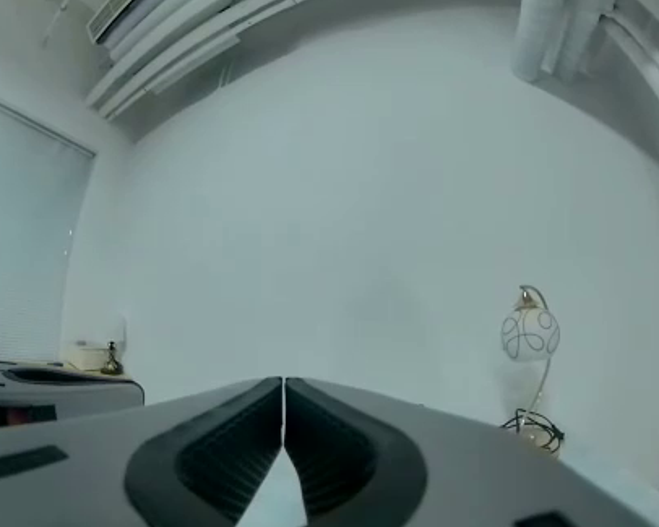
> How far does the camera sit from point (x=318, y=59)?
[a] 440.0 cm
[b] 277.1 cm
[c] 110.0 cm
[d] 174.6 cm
c
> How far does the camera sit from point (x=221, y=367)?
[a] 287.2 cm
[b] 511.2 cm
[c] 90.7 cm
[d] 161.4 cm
c
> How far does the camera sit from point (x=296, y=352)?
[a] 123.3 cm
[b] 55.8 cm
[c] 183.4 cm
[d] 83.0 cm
d
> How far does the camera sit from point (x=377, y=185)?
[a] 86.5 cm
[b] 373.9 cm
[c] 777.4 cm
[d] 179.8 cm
a
